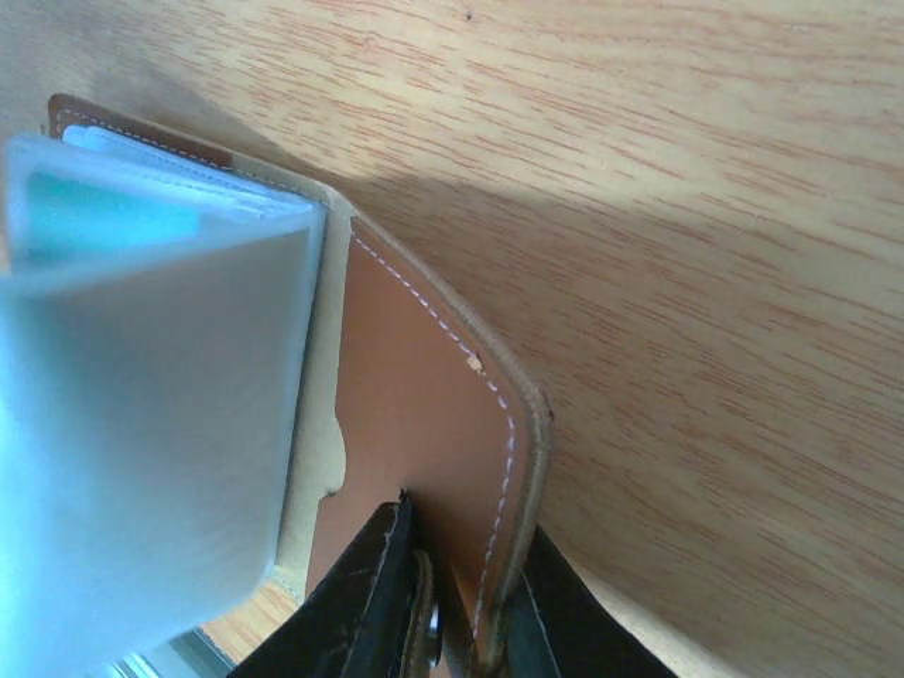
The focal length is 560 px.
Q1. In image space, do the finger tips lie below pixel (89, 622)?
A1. No.

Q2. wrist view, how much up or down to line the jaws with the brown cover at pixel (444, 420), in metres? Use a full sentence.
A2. In the eye-in-hand camera, the up/down gap between the gripper's aim and the brown cover is 0.023m up.

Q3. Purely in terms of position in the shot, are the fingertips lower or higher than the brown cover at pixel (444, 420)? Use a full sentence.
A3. In the shot, the fingertips appear lower than the brown cover at pixel (444, 420).

